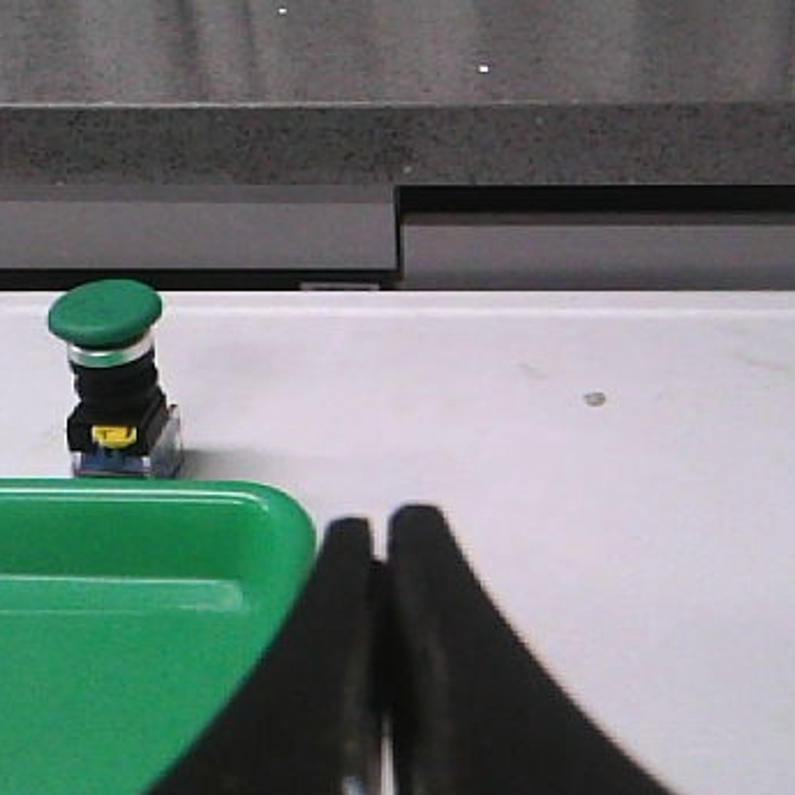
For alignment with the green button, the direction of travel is left.
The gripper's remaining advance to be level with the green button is 0.26 metres.
